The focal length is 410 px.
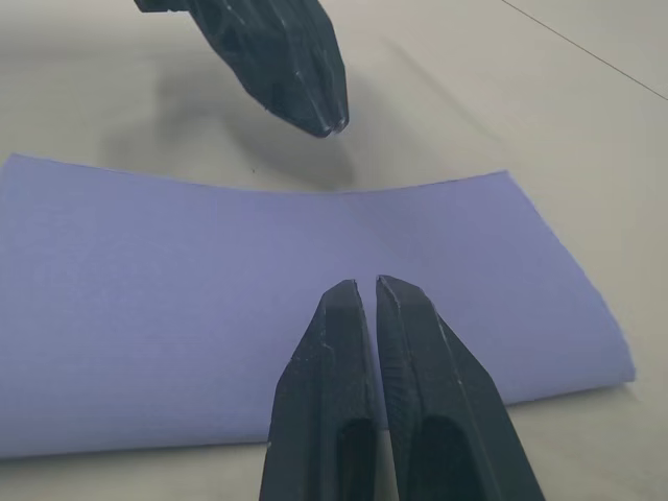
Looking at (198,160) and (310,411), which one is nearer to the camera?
(310,411)

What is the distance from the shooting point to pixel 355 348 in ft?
0.226

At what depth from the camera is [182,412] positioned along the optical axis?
84 mm

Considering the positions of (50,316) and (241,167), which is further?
(241,167)

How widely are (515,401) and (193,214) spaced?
9.4 cm

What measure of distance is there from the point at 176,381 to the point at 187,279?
0.025m

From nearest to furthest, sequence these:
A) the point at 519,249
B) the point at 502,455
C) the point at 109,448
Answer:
1. the point at 502,455
2. the point at 109,448
3. the point at 519,249

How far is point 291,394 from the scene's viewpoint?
0.212 feet

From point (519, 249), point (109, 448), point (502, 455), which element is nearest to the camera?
point (502, 455)

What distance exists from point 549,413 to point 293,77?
10.8 centimetres

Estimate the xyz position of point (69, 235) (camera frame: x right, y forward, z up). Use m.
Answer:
(-0.067, 0.102, 0.003)

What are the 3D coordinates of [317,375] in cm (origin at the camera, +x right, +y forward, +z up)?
(-0.3, 6.5, -2.0)

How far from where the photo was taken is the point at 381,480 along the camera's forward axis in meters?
0.072

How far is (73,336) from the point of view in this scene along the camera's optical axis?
8.7cm

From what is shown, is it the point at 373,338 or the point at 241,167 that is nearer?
the point at 373,338

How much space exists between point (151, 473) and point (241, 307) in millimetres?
38

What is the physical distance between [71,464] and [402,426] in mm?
68

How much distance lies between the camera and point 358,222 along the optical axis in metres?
0.121

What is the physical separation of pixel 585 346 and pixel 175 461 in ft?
0.327

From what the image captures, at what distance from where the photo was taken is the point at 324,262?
0.356 feet

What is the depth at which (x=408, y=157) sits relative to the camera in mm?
160

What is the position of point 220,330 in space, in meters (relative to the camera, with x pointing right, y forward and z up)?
(-0.026, 0.092, -0.019)

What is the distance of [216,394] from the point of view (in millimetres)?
85
